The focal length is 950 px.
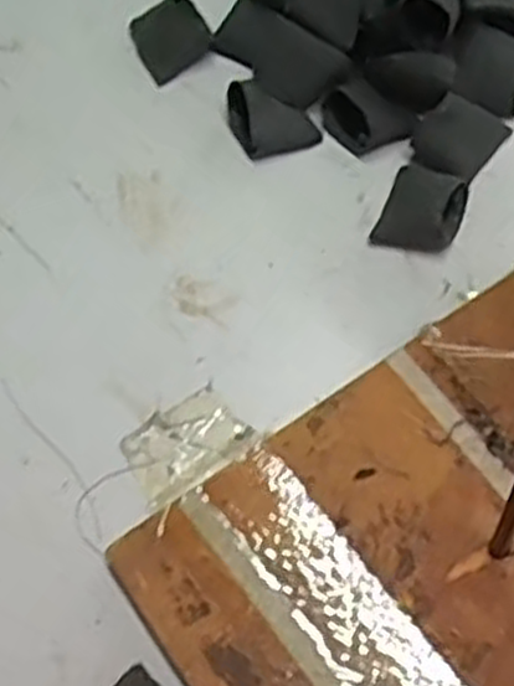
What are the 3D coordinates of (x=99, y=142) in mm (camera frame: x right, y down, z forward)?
(-75, -98, 468)

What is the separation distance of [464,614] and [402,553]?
3.1 centimetres

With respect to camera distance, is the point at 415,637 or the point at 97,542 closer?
the point at 415,637

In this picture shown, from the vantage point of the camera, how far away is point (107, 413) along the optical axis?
40.4 cm

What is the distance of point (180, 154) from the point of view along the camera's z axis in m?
0.463

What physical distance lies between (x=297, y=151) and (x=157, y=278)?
9.4 centimetres

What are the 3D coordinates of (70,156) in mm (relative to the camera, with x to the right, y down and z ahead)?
(-89, -90, 466)

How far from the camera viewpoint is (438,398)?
38.1 cm

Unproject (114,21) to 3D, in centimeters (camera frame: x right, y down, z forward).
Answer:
(-7.4, -16.9, 50.3)

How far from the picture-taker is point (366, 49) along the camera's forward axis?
18.02 inches

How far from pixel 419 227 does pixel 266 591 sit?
0.562 ft

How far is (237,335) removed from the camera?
16.28 inches

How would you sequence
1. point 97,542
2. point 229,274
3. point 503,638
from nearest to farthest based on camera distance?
point 503,638, point 97,542, point 229,274

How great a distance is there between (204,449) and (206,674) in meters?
0.089

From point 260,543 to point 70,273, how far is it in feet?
0.511

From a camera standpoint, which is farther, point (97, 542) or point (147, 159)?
point (147, 159)

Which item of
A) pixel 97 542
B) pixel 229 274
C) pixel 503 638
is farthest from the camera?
pixel 229 274

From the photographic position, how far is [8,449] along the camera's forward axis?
39.9cm

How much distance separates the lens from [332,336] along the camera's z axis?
16.07 inches

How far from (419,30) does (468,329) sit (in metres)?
0.153

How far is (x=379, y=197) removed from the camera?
439mm

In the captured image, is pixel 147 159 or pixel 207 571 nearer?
pixel 207 571

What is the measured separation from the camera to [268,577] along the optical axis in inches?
13.95
